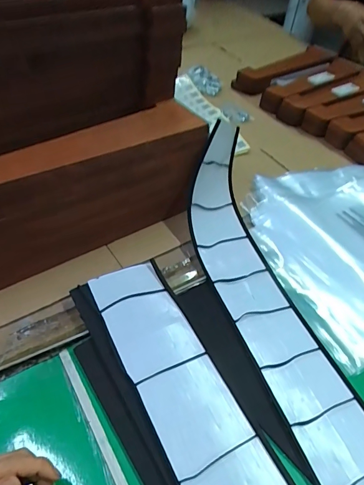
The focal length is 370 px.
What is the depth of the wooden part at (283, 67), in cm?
96.8
